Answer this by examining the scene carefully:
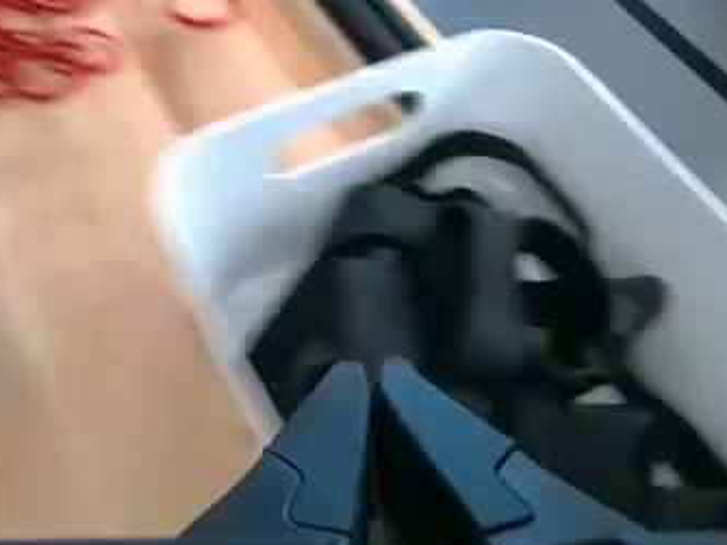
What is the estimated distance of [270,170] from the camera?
0.21 m

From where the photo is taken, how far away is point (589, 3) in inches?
70.76

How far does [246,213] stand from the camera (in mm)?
217

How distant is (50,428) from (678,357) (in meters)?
0.20

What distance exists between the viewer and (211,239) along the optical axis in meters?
0.21

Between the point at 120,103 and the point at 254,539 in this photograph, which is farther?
the point at 120,103

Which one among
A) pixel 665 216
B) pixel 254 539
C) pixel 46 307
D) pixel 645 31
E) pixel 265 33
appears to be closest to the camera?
pixel 254 539

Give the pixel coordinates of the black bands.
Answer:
[515,333]

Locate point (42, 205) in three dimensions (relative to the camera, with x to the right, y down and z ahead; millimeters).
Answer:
(-127, -27, 269)

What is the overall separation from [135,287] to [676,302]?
0.18 m

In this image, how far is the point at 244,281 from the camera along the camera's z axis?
246mm

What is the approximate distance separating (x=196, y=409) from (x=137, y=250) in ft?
0.22

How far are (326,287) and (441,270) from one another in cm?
3.4

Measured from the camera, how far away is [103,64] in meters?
0.31

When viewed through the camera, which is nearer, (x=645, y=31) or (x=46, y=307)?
(x=46, y=307)

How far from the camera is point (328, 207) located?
0.24 meters

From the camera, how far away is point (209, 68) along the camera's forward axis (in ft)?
1.04

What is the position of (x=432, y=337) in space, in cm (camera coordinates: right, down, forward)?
(1.9, 1.8, 19.9)
